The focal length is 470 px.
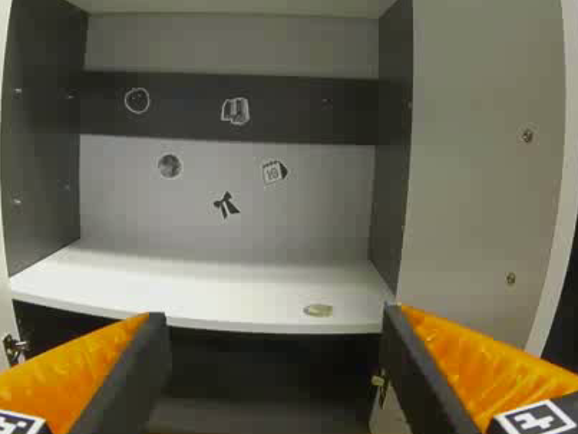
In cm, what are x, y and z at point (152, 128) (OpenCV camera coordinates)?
(-22.7, -16.1, 72.9)

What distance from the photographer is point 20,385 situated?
0.102m

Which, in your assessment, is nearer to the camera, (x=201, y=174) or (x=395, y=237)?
(x=395, y=237)

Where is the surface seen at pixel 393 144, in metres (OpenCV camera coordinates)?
(0.148, -0.111, 0.627)

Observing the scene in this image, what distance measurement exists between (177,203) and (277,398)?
396 millimetres

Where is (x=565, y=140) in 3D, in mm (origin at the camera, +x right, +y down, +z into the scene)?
(145, -36, 207)

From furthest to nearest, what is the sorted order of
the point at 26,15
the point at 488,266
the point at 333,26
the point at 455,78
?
the point at 333,26
the point at 26,15
the point at 455,78
the point at 488,266

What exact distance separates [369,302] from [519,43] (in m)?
0.413

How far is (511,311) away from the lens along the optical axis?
0.265m

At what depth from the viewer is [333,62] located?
0.715m

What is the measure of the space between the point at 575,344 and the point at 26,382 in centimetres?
141.3

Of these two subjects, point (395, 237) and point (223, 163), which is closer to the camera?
point (395, 237)

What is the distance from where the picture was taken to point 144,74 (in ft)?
2.306

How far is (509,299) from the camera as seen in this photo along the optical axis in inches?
10.54

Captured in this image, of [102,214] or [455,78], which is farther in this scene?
[102,214]

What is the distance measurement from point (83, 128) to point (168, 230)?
24.7 cm

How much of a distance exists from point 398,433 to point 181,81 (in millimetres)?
658

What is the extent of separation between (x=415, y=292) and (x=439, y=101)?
0.696ft

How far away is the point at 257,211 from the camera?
776 millimetres

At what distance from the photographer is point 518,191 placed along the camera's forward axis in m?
0.261

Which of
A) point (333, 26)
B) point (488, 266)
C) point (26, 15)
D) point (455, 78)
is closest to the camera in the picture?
point (488, 266)

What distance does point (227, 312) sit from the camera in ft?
1.737

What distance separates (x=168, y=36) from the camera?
68.8 centimetres
